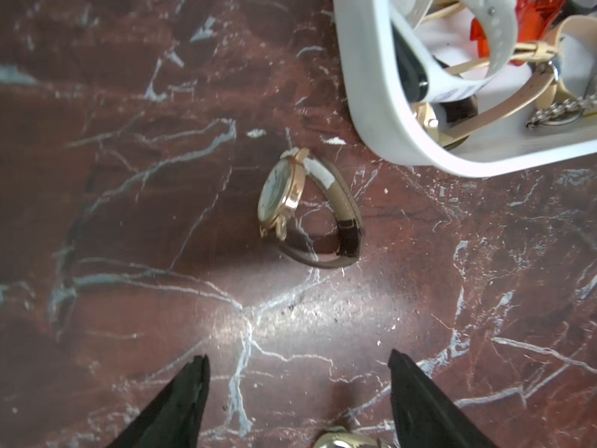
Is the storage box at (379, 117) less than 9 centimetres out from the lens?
nope
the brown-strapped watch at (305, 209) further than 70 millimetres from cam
yep
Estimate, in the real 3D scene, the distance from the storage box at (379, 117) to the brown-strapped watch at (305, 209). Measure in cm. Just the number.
6.8
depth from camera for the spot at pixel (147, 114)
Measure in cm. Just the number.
13.7
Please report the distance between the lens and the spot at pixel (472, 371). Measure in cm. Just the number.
20.5
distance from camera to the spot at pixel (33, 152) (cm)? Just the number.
12.8
